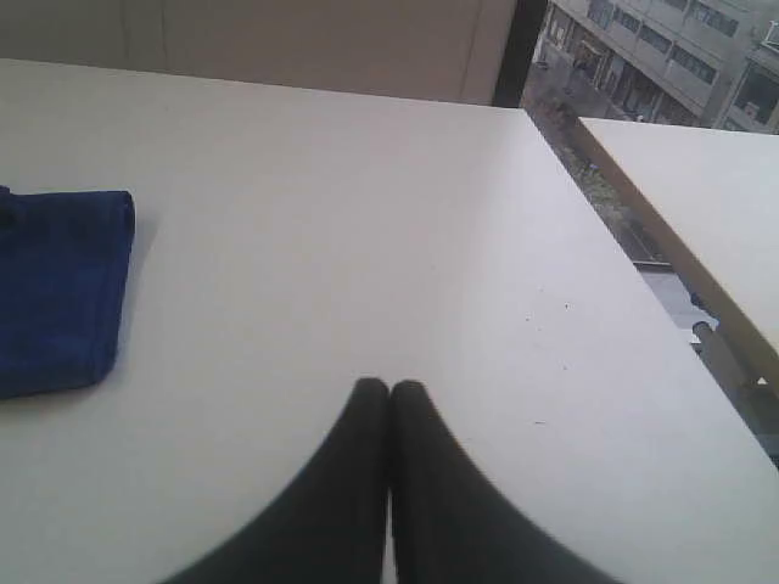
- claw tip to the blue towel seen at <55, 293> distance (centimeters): 28.7
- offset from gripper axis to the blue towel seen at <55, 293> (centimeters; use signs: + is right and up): -18.3, -6.0
